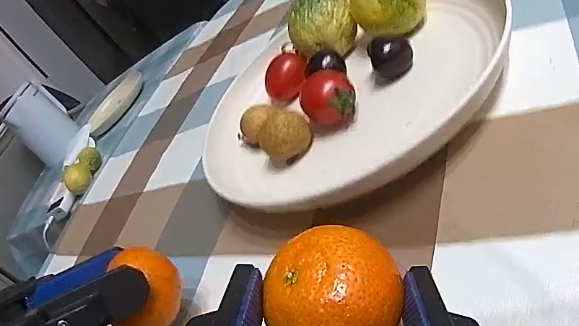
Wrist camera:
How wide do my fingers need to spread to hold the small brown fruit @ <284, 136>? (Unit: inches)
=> 1.1 in
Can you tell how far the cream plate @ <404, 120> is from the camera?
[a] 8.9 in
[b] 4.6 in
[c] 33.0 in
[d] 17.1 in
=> [a]
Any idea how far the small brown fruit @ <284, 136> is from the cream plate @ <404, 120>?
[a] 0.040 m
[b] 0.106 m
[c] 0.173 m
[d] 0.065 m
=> [d]
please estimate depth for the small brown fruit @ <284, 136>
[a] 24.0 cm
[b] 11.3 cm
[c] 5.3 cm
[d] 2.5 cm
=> [a]
